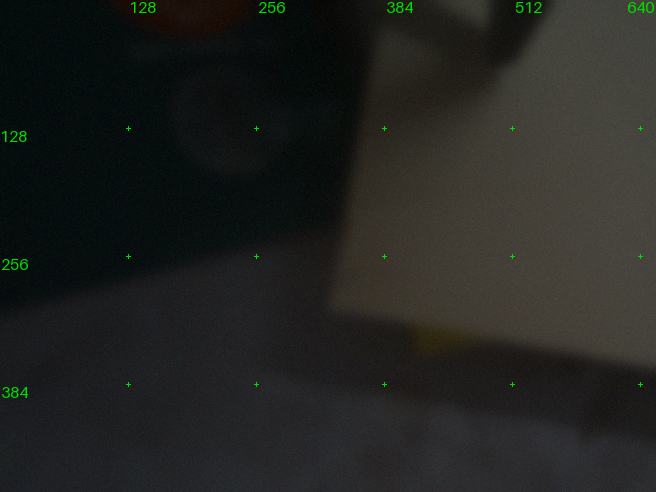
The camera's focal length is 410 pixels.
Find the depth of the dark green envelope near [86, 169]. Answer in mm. 87
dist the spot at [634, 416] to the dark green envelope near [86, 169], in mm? 130
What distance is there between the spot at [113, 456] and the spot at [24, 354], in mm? 20
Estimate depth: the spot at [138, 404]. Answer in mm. 79
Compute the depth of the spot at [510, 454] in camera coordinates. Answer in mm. 83
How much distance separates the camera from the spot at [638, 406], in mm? 89
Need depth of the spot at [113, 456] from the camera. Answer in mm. 76
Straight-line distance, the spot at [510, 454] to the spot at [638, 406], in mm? 40
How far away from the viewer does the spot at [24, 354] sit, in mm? 79
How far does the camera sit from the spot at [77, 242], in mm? 84
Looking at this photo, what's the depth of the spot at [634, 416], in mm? 89
